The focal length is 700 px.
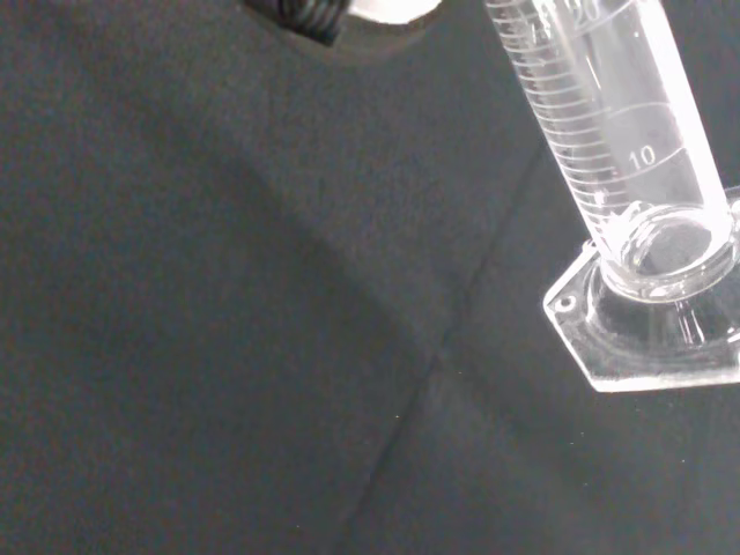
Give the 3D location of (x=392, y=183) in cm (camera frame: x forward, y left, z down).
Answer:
(30.9, -0.8, -4.2)

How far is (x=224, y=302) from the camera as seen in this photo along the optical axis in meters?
0.248

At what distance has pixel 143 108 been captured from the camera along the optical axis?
0.785 ft

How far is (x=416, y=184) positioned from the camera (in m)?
0.319

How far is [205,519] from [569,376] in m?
0.212

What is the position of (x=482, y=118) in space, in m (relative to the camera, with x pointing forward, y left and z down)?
(0.355, -0.055, -0.080)

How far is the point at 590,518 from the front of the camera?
36.7 cm

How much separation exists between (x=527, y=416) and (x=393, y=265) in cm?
10.8

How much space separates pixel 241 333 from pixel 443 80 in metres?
0.166

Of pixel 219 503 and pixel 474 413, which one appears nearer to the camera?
pixel 219 503

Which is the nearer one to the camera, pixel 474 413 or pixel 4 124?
pixel 4 124

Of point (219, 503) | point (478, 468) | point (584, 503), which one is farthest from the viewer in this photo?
point (584, 503)

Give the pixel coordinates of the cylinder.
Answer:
(612,140)

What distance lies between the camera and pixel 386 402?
0.950 feet

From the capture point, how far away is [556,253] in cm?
37.9

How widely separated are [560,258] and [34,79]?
0.873 ft

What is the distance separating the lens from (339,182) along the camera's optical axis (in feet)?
0.950

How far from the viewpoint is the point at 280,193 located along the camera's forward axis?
10.63 inches
